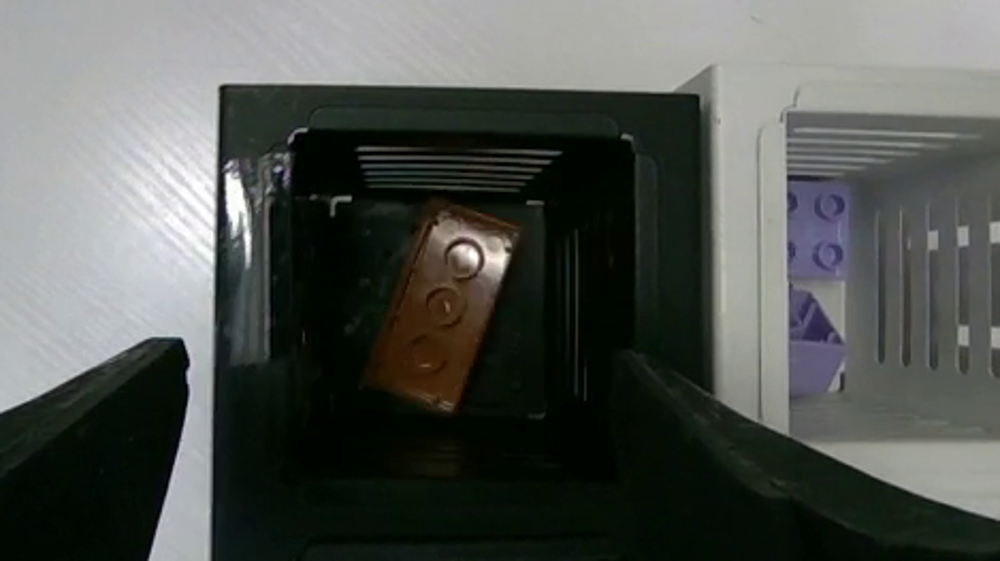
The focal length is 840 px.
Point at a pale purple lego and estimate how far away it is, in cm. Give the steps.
Position in the image: (817, 205)
Edges: (818, 182), (818, 278)
Apparent size = 278 - 182 = 96 px
True size ≈ 3.2 cm
Distance = focal length * true size / apparent size = 840 * 3.2 / 96 = 28.0 cm
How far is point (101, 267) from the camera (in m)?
0.306
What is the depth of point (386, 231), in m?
0.288
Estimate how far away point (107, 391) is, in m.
0.118
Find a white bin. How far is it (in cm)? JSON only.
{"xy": [969, 402], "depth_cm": 23.3}
